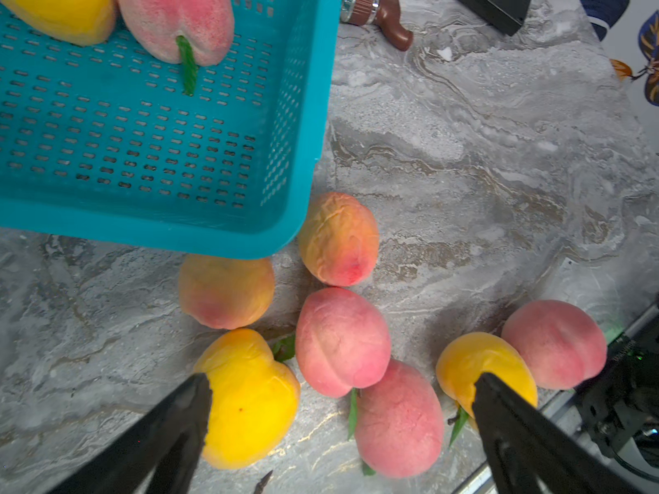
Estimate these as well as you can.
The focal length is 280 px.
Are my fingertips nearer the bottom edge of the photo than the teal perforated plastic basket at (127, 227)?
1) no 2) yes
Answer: 2)
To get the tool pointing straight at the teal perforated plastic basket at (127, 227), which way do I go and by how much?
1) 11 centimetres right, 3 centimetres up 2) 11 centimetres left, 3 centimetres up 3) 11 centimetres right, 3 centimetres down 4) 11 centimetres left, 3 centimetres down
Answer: 2)
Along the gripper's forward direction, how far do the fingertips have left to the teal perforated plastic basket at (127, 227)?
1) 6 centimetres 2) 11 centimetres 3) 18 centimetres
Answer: 1)
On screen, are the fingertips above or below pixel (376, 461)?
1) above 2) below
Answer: 1)
